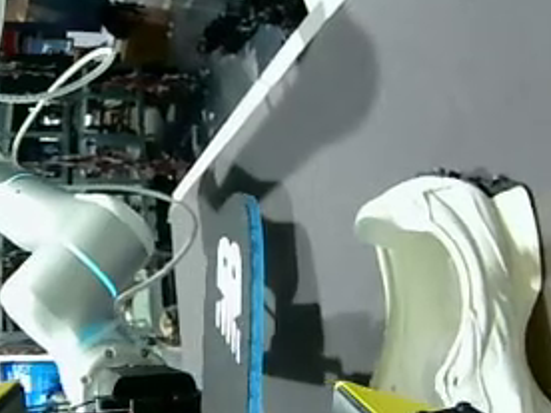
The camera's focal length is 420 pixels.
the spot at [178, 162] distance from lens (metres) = 2.85
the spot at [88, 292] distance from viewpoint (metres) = 0.39
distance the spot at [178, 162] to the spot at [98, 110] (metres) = 0.67
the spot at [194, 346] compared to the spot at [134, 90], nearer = spot at [194, 346]
